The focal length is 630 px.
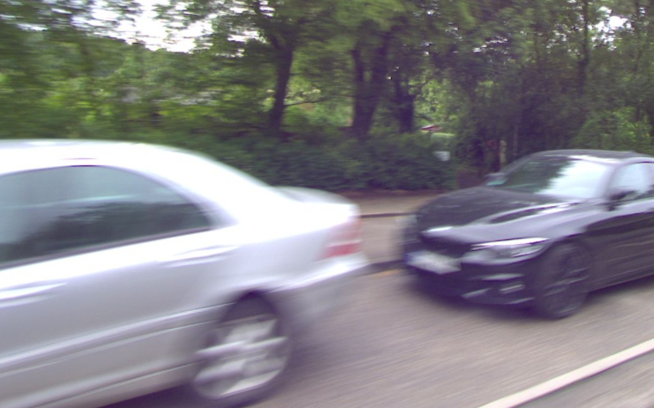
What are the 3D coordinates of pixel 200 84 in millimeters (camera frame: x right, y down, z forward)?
(-3283, -3038, 16789)

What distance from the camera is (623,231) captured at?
18.8 feet

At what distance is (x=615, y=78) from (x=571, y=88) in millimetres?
2342

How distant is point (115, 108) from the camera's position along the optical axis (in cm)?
1608

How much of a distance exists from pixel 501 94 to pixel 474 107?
154cm

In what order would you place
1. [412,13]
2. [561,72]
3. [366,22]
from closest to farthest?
[366,22] < [412,13] < [561,72]

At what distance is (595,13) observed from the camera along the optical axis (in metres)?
20.8

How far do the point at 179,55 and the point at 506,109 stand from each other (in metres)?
18.3

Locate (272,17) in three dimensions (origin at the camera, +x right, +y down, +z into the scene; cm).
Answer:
(-116, -386, 1345)

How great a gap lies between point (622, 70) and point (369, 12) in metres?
13.8

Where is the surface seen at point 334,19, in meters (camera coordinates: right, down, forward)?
(0.18, -3.74, 12.99)

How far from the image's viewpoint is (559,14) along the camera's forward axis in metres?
20.6

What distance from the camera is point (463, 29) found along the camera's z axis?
14930 millimetres

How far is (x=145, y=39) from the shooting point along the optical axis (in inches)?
645

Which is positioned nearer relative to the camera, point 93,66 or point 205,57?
point 93,66

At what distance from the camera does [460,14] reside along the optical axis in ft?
48.0

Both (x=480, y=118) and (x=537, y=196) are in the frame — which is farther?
(x=480, y=118)

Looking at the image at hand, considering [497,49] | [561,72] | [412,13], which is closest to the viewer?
[412,13]

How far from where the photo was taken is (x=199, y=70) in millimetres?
17307

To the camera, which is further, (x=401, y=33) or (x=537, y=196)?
(x=401, y=33)

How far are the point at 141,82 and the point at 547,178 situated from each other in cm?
1183

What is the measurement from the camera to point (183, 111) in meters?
17.0

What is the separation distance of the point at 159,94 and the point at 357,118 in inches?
242
